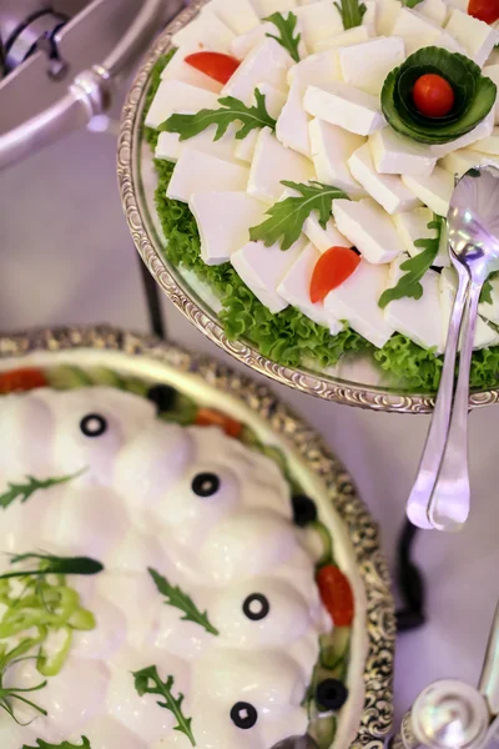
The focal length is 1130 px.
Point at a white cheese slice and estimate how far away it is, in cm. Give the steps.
Location: (417, 310)
Edges: (398, 257), (436, 352)
Span in the image = √((436 − 398)² + (352 − 257)²) = 102 px
Physical span ≈ 5.7 cm
Distance = focal length × physical span ÷ span in the image = 1130 × 5.7 ÷ 102 = 63.1 cm
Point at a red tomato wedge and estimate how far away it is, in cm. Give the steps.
Location: (336, 594)
Edges: (327, 564), (346, 626)
Span in the image = √((346 − 327)² + (626 − 564)²) = 65 px
Physical span ≈ 4.3 cm
Distance = focal length × physical span ÷ span in the image = 1130 × 4.3 ÷ 65 = 74.8 cm
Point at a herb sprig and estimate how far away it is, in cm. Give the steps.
Location: (222, 119)
Edges: (159, 129), (267, 111)
Span in the image = √((267 − 159)² + (129 − 111)²) = 109 px
Physical span ≈ 6.5 cm
Distance = focal length × physical span ÷ span in the image = 1130 × 6.5 ÷ 109 = 67.4 cm
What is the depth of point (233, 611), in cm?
72.4
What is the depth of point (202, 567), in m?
0.75
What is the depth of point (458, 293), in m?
0.63
